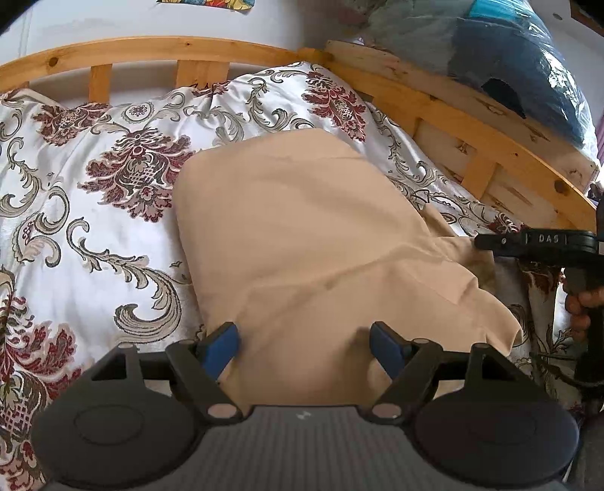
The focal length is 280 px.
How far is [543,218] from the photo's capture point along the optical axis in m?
0.367

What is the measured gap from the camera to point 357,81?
55.8cm

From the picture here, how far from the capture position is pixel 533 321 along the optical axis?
23.5 centimetres

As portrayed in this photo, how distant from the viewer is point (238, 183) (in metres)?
0.215

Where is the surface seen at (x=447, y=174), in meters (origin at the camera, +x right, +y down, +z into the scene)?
(0.286, -0.176, 0.495)

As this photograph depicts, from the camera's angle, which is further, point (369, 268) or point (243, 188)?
point (243, 188)

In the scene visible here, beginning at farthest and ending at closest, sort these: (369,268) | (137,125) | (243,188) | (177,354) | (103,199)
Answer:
(137,125) → (103,199) → (243,188) → (369,268) → (177,354)

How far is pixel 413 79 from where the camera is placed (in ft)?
1.548

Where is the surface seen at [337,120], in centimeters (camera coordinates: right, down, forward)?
(5.7, -25.6, 45.9)

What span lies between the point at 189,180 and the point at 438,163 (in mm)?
483

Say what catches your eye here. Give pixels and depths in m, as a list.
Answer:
- wooden bed rail [189, 53]: 0.417 m
- large tan garment [302, 242]: 0.188 m

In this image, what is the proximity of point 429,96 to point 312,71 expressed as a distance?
0.816ft

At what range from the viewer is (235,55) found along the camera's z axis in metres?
0.480

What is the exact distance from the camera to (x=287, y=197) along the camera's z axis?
0.209 m

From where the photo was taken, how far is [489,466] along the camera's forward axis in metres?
0.034

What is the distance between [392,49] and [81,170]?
0.621 m

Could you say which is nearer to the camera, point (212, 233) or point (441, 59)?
point (212, 233)

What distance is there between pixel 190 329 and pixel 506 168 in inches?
20.89
